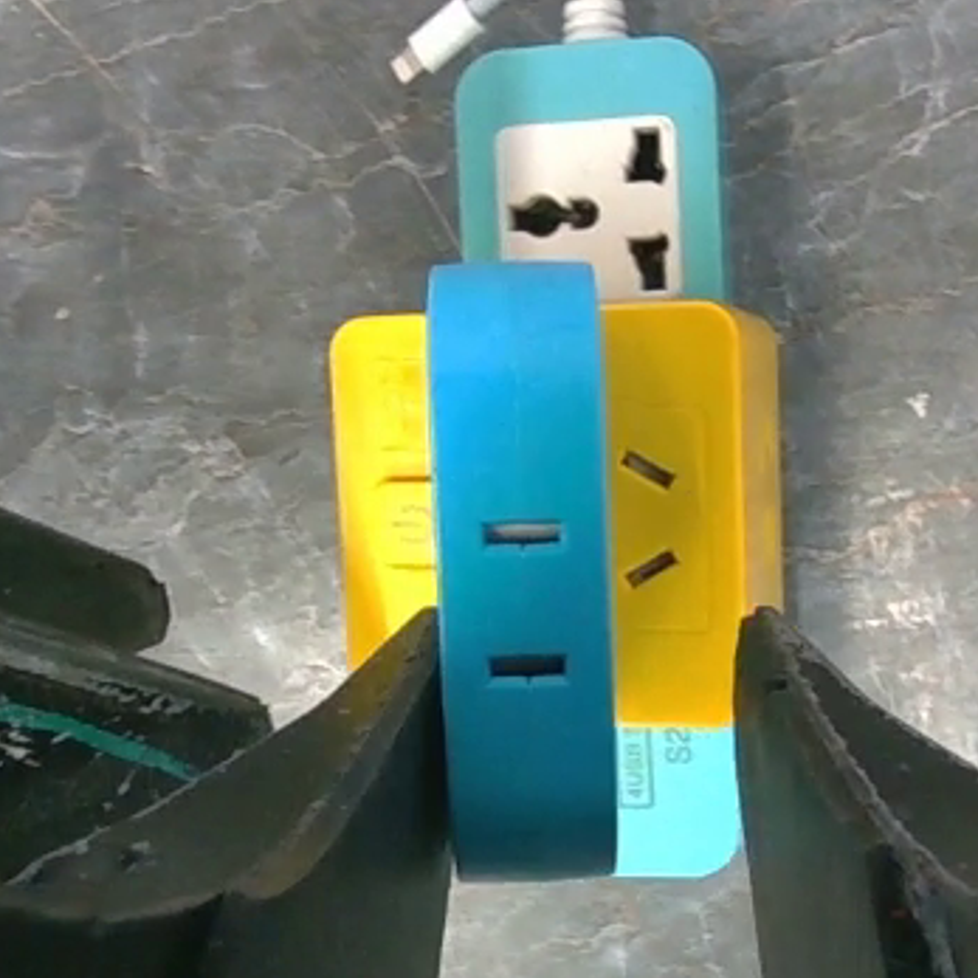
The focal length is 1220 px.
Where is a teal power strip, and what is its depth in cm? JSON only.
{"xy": [587, 83], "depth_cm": 22.3}
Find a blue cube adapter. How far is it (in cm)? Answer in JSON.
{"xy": [514, 314], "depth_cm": 12.1}
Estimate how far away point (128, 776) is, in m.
0.146
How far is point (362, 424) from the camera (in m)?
0.174
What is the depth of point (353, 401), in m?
0.174
